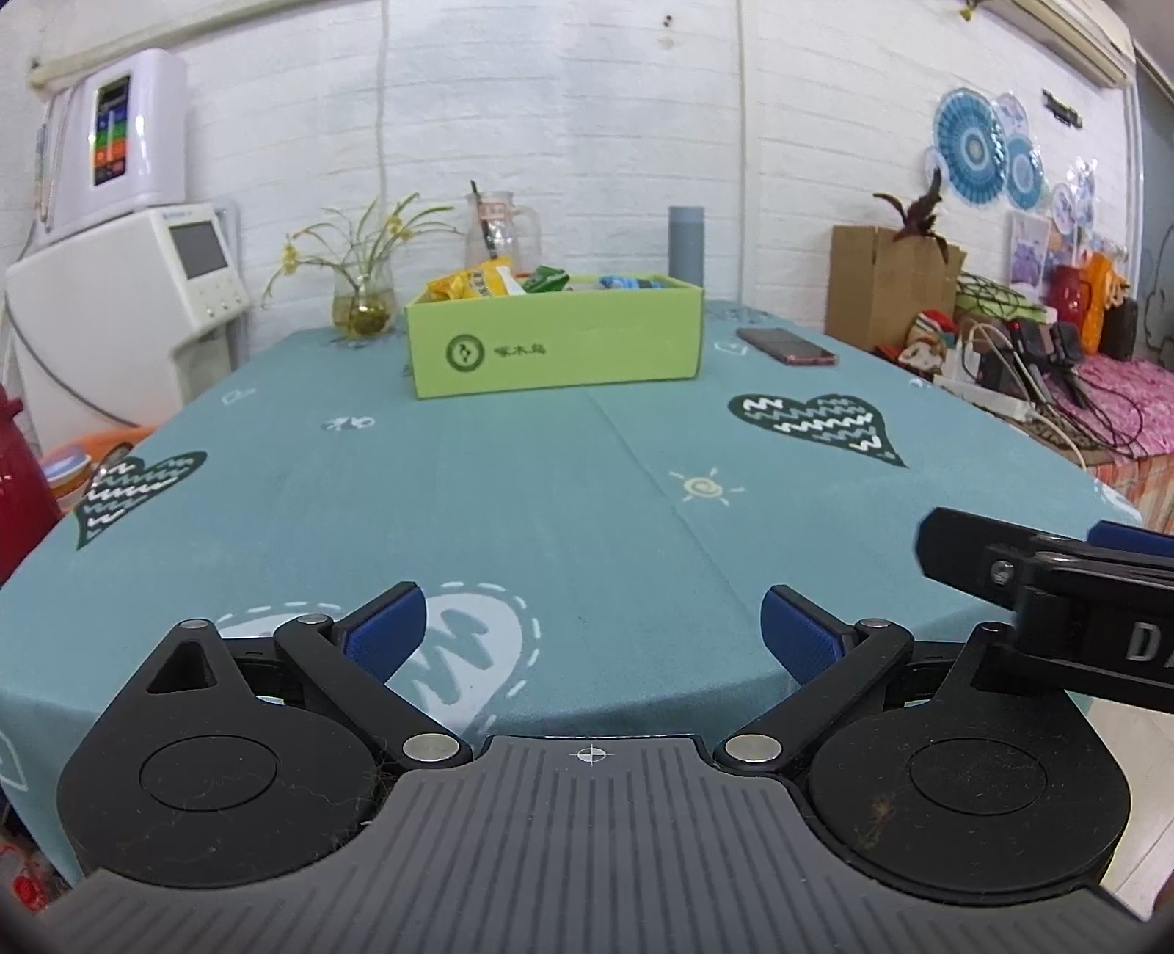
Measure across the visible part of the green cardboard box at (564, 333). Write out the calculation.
Physical span ≈ 28.0 cm
Endpoints: (409, 345), (701, 323)
Span in the image = √((701 - 409)² + (345 - 323)²) = 293 px
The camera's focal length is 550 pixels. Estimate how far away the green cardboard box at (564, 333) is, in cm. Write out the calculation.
Distance = focal length × physical span / span in the image = 550 × 28.0 / 293 = 52.6 cm
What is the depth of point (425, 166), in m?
0.824
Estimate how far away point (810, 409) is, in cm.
46.8
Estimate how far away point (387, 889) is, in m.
0.037
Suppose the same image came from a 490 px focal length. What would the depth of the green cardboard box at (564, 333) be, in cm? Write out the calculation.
Distance = focal length × physical span / span in the image = 490 × 28.0 / 293 = 46.8 cm
